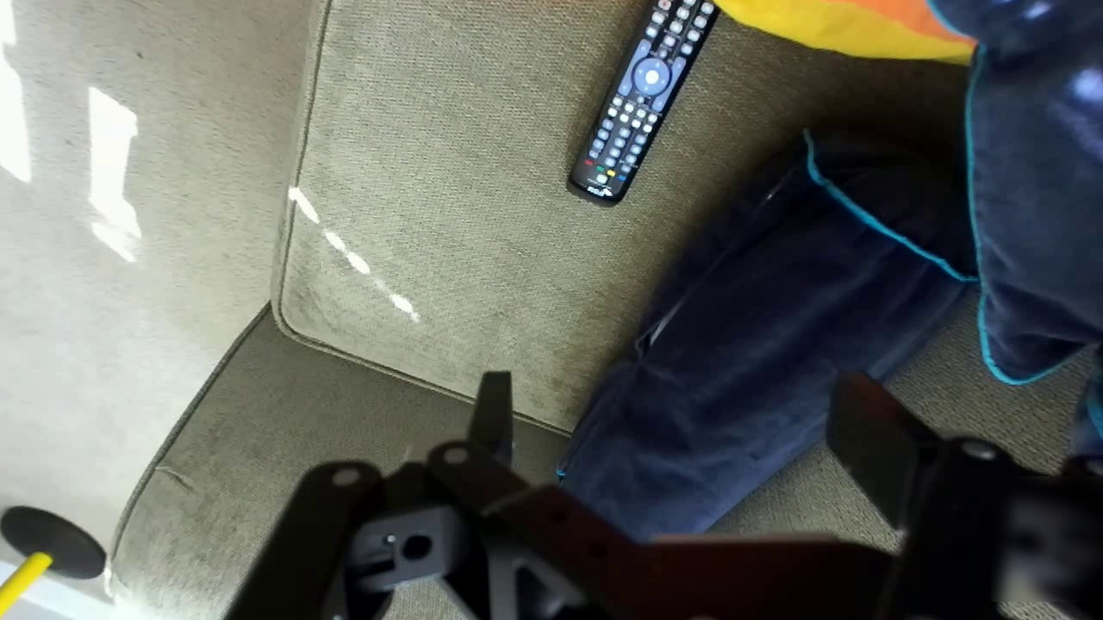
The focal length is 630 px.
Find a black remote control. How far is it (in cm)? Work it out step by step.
Location: (626, 126)
Endpoints: (615, 82), (668, 110)
Apparent span = √((668 − 615)² + (110 − 82)²) = 60 px
True span ≈ 4.6 cm
Depth = focal length × true span ÷ apparent span = 630 × 4.6 ÷ 60 = 48.3 cm
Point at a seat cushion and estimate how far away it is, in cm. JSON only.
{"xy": [458, 272], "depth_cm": 60.3}
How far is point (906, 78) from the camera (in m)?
0.462
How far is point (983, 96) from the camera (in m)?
0.227
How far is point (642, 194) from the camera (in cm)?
53.6
